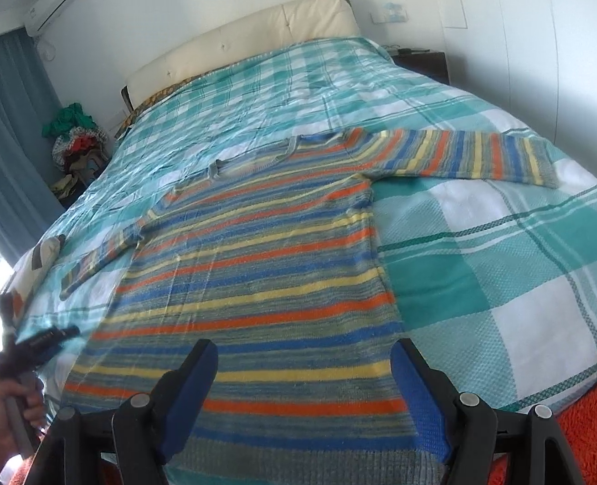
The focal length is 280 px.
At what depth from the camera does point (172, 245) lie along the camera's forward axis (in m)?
0.377

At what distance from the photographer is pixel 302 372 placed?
18.1 centimetres

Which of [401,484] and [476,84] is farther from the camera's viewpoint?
[476,84]

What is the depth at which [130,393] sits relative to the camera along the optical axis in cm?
20.0

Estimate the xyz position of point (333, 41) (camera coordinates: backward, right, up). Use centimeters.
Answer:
(-131.7, 19.3, 117.9)

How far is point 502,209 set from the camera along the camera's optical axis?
0.230 meters

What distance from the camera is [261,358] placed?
0.653 feet

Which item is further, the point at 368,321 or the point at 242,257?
the point at 242,257

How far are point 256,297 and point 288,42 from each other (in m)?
1.728

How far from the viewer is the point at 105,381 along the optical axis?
0.218 meters

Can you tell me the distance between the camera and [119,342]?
260 millimetres

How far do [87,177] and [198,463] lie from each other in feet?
8.402

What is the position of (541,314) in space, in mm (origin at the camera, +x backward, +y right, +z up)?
(-138, 172, -46)

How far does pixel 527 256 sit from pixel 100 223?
0.862 m

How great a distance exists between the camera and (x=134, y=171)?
961mm

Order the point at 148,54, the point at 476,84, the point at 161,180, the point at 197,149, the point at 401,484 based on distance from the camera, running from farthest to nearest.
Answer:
1. the point at 148,54
2. the point at 476,84
3. the point at 197,149
4. the point at 161,180
5. the point at 401,484

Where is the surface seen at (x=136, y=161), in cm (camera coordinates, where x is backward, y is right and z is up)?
(-114.3, -76.7, 40.2)

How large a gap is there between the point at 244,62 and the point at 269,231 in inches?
61.55

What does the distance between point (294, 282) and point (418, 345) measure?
4.74 inches

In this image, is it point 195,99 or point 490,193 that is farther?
point 195,99

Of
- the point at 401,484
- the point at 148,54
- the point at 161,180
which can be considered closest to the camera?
the point at 401,484

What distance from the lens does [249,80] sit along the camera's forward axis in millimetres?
1350

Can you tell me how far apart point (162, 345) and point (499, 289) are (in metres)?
0.303
